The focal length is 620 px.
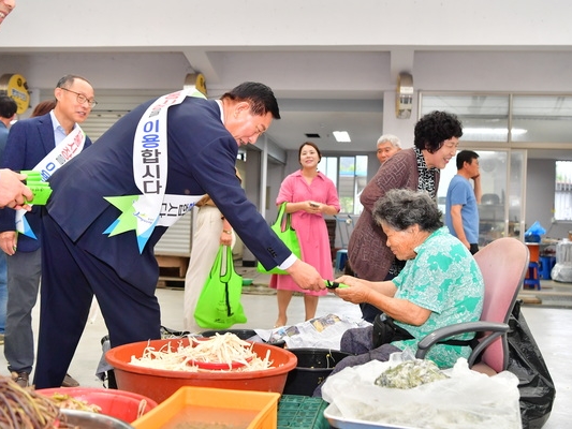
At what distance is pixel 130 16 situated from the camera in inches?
301

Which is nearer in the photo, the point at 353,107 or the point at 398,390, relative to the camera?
the point at 398,390

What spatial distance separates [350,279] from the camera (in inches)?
91.3

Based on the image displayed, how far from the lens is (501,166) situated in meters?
8.40

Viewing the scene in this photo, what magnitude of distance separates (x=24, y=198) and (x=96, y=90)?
7.57m

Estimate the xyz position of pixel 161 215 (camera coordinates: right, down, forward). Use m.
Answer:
(-0.41, 0.00, 2.05)

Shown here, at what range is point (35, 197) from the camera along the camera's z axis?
2002 millimetres

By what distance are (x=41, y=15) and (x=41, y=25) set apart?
122 mm

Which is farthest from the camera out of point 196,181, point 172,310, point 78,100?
point 172,310

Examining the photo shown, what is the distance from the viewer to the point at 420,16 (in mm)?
7185

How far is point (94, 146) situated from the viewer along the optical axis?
213 cm

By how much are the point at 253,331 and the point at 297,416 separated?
1.64 meters

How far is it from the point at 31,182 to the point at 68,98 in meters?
1.31

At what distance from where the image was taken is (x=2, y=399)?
2.29ft

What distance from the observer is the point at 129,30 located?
7658 millimetres

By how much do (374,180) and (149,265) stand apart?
1.51 meters

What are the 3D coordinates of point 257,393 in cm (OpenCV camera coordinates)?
(-5, 33, 115)

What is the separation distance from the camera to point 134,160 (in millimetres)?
2007

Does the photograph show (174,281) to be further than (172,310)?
Yes

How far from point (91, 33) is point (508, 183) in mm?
5791

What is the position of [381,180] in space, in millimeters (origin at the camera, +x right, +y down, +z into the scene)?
(488, -173, 3135)

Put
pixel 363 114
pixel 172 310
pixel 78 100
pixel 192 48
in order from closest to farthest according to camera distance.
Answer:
1. pixel 78 100
2. pixel 172 310
3. pixel 192 48
4. pixel 363 114

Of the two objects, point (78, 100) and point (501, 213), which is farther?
point (501, 213)
